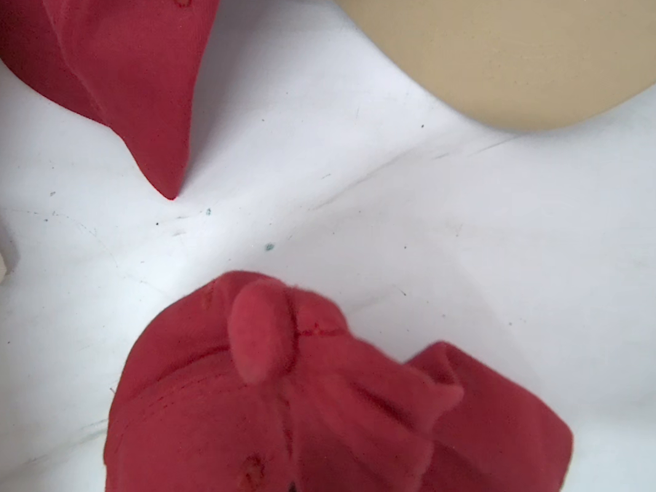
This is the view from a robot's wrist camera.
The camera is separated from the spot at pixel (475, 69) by 180 mm.
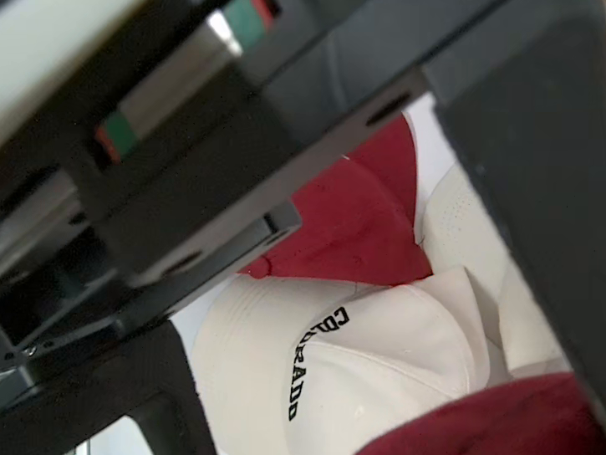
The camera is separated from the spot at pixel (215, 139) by 72 mm.
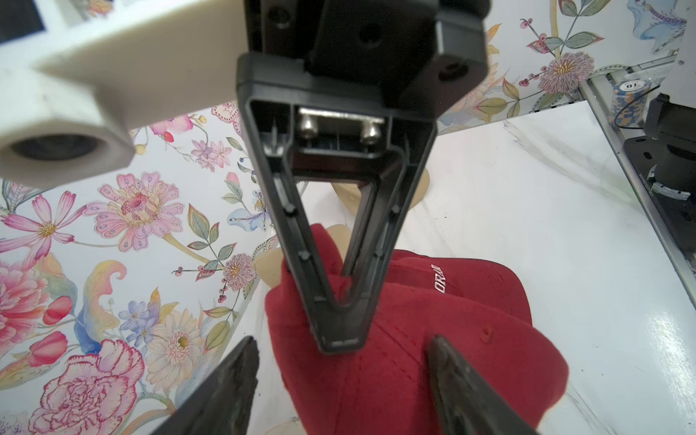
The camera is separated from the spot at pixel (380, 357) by 91 mm.
